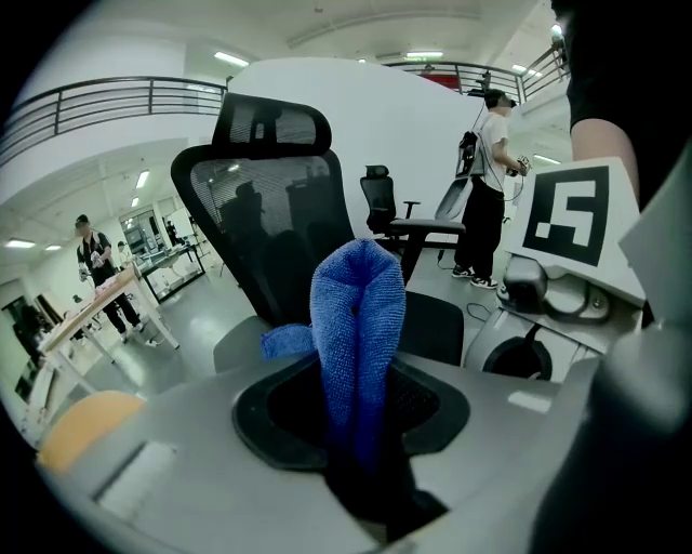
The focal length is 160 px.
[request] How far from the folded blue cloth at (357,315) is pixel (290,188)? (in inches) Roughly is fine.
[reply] Estimated: 18 inches.
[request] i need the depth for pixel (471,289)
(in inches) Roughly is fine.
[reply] The depth is 54 inches.
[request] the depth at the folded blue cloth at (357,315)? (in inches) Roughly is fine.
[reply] I'd say 3 inches.
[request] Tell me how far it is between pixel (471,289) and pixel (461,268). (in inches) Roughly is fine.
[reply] I'd say 11 inches.
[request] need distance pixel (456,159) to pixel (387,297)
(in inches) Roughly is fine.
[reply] Somewhere around 98 inches.
